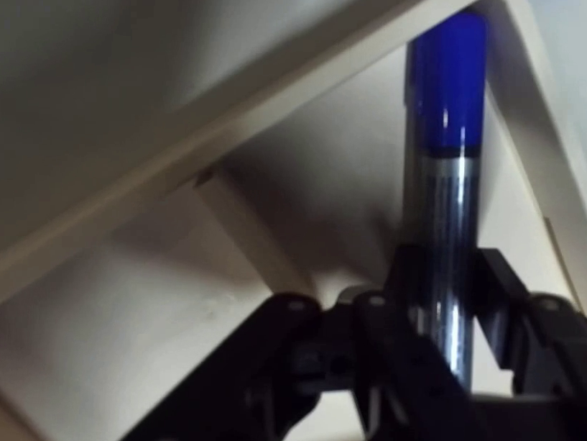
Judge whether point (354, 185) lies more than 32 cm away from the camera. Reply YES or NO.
NO
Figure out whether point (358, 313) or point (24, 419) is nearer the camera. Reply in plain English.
I'd say point (358, 313).
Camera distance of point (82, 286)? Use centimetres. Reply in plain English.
The depth is 14.9 cm.
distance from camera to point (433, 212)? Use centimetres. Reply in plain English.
About 15.0 cm.
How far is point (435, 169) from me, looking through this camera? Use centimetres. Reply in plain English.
14.8 cm from the camera.
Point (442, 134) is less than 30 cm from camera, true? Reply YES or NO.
YES
